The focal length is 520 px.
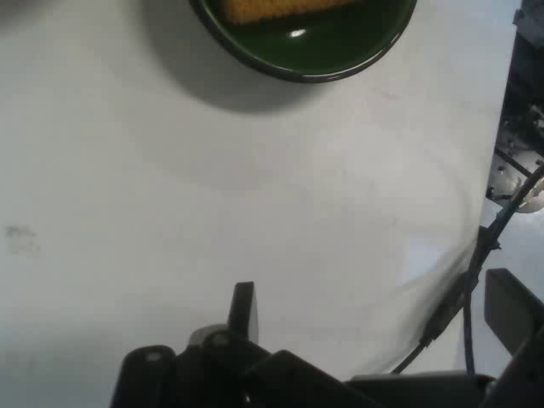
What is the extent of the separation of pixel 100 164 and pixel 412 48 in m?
0.25

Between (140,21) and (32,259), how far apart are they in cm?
17.3

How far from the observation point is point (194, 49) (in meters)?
0.36

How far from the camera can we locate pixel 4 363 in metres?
0.34

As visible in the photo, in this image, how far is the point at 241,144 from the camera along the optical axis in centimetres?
37.4

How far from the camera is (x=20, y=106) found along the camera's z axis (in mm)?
335

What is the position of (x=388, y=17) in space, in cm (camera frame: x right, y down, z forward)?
(7.9, -12.7, 35.5)

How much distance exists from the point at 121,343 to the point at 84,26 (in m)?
0.21

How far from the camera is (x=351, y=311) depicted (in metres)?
0.40

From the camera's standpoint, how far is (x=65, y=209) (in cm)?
34.4

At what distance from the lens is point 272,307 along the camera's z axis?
0.38 meters

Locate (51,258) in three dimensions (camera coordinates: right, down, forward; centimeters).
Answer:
(-14.4, 3.6, 34.3)

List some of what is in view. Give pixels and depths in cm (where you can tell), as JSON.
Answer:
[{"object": "bread", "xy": [272, 9]}, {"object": "green plate", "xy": [340, 50], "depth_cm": 36.9}, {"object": "black cable", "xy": [466, 290]}]

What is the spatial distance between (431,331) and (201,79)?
266 mm

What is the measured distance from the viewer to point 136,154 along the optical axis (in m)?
0.35
